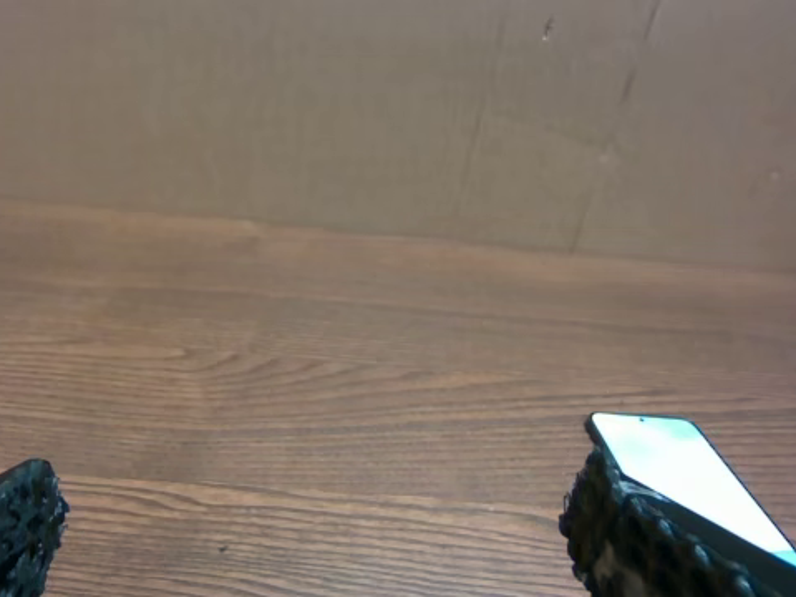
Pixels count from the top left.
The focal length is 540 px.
How far forward must the end effector still travel before its fingertips draw even with the phone @ <664, 455> in inches?

roughly 7.6 in

Is the phone @ <664, 455> located at the right of the gripper, in this picture? Answer yes or no.

yes

